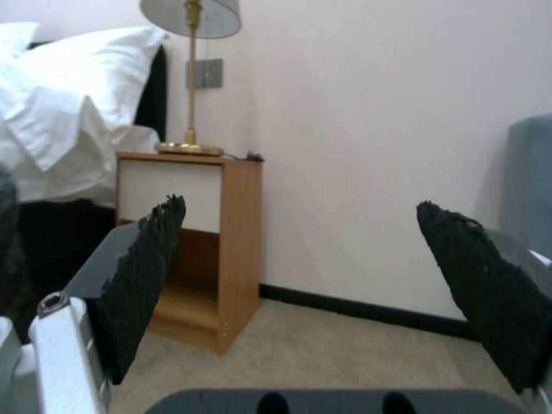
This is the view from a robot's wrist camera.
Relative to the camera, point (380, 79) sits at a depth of 1041mm.
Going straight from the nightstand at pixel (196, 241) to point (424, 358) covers 895mm.
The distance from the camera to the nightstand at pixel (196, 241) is 1178mm.
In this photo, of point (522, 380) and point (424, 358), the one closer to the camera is point (522, 380).
